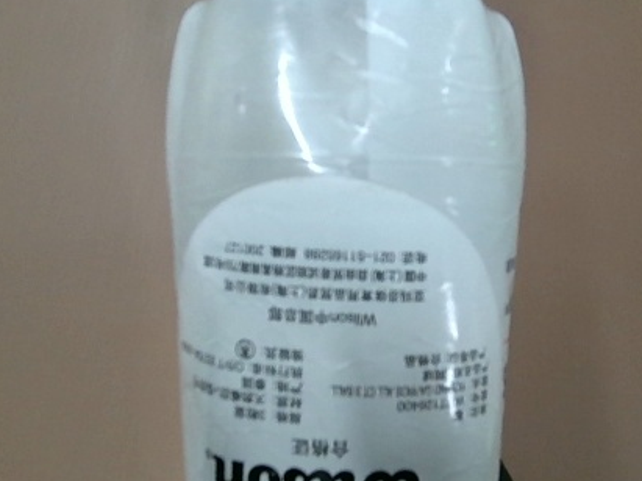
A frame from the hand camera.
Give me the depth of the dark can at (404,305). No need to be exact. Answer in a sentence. I don't see the dark can anywhere in the frame.
Do you see a can anywhere? Yes.
